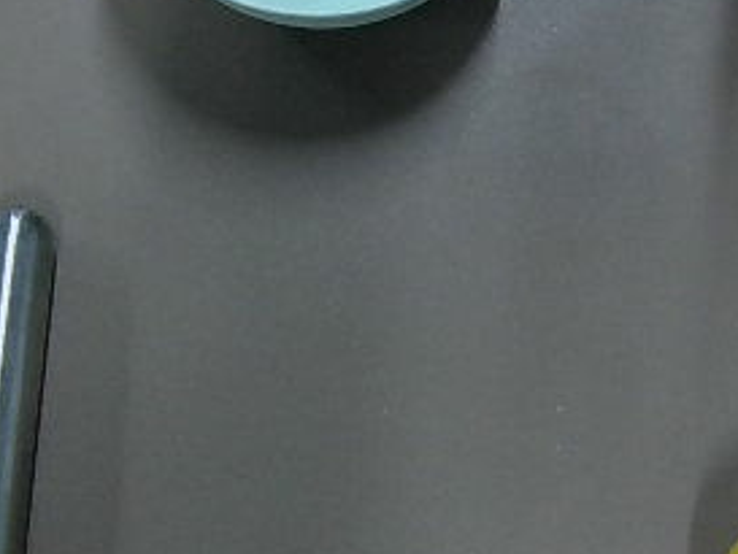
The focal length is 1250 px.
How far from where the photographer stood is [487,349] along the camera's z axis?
40.5 cm

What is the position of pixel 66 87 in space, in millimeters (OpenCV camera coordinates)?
(-101, -63, 419)

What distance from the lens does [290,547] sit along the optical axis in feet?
1.30

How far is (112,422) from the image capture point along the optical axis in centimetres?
40.2

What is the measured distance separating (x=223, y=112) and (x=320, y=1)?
4.9cm

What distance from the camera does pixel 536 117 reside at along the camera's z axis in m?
0.41

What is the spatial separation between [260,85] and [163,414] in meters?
0.11

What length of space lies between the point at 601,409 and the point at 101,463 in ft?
0.52

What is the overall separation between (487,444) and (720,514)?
7.6cm

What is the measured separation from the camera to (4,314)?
38.7 centimetres

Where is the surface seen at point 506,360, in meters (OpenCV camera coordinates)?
(0.045, 0.027, 0.404)

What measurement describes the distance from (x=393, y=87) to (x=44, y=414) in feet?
0.51

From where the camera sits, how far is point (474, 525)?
0.40 metres

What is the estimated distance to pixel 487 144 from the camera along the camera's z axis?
1.359ft

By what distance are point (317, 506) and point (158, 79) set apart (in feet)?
0.49

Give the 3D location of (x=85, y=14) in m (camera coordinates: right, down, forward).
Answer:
(-0.096, -0.089, 0.423)

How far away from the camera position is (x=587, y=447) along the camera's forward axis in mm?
400

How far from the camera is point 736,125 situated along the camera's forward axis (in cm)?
41.4
